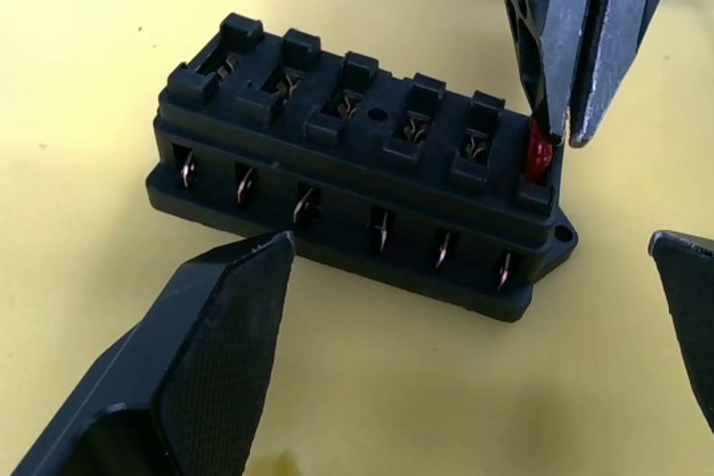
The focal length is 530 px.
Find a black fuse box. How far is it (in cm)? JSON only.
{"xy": [400, 189], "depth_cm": 11.6}
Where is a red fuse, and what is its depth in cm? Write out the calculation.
Location: (539, 150)
Edges: (536, 183), (542, 132)
Apparent span = sqrt((542 - 536)^2 + (183 - 132)^2) = 51 px
Real span ≈ 1.1 cm
Depth = focal length * real span / apparent span = 530 * 1.1 / 51 = 11.4 cm
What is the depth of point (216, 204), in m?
0.128
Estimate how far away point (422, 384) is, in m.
0.117
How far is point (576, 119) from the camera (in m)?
0.110
